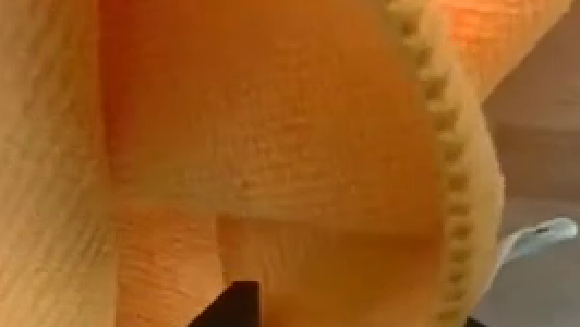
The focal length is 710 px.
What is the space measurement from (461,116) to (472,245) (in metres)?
0.01

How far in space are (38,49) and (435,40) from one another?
46mm

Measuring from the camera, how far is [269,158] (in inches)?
3.66

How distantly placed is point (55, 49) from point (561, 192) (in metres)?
0.07

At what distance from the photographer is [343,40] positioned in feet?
0.26

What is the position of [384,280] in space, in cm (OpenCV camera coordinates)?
(1.2, 1.4, 8.7)

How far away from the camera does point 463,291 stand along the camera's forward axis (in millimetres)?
76

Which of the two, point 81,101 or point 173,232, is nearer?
point 81,101

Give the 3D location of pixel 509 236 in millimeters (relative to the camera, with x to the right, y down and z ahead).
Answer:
(33, 11, 108)

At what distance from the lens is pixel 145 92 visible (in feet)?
0.31

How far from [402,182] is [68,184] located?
44mm

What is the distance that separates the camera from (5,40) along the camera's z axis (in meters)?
0.08

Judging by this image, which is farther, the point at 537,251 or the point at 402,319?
the point at 537,251

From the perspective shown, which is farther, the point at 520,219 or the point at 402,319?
the point at 520,219

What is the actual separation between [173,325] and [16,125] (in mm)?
46

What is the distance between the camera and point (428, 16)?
6.4 centimetres

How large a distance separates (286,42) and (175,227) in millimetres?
40

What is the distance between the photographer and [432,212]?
0.259 feet

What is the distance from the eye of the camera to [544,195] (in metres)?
0.10

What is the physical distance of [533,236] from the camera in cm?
10.6

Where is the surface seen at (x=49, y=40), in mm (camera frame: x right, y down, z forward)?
(-28, -14, 82)
